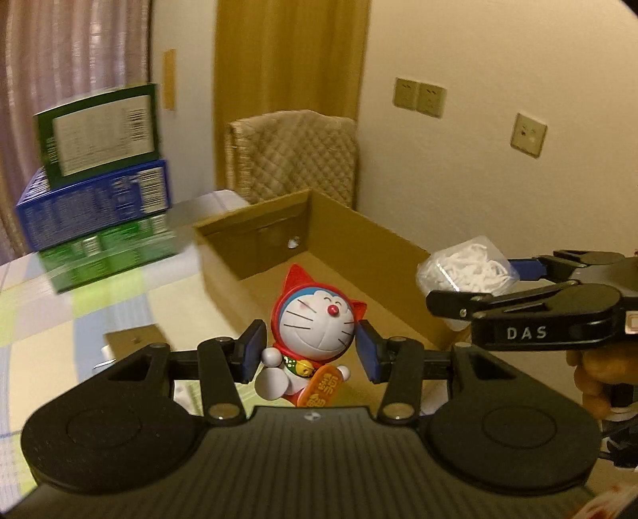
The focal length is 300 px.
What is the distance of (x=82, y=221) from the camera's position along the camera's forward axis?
375 millimetres

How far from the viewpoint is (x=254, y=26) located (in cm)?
55.6

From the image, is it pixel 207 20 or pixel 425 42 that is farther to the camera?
pixel 425 42

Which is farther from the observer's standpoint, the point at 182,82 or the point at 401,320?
the point at 182,82

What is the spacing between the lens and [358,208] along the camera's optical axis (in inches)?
42.74

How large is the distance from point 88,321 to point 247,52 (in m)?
0.664

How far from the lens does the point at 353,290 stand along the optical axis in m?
0.490

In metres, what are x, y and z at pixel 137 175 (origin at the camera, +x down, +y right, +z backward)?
(-0.124, -0.276, -0.402)

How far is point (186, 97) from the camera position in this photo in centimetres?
75.4

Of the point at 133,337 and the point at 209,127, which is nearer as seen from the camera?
the point at 133,337

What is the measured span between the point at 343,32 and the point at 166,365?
94.9 centimetres

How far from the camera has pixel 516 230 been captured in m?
0.653

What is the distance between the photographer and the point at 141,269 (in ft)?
1.584

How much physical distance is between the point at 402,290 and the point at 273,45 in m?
0.655

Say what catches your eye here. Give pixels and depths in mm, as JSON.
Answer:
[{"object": "open cardboard box", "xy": [278, 223], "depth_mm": 477}, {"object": "patterned tablecloth", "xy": [80, 311], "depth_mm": 380}, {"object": "cat figurine", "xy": [314, 323], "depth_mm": 134}]

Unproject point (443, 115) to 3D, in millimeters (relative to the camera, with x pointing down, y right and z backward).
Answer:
(-380, 362, -703)

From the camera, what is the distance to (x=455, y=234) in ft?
2.656

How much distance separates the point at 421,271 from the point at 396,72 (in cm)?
79.9
